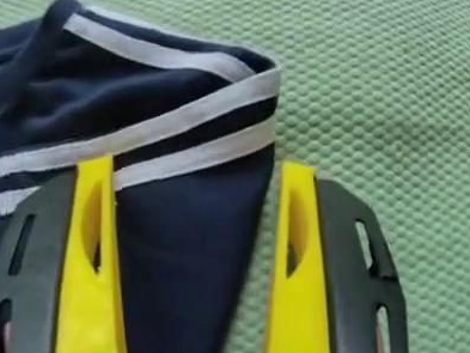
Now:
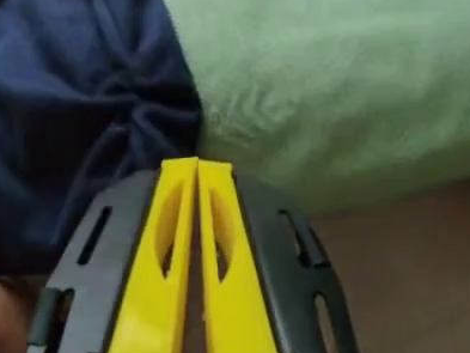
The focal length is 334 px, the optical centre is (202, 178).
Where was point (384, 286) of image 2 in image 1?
out of view
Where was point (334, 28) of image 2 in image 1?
out of view
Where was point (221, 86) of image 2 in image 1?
out of view
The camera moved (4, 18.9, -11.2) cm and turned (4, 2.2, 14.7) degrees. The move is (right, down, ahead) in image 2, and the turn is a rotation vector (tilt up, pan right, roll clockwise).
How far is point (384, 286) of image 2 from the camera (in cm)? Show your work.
Same point in image 1: out of view, so can't triangulate
Estimated depth ≈ 58.3 cm
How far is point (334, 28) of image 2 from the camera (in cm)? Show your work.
Same point in image 1: out of view, so can't triangulate
Estimated depth ≈ 24.0 cm
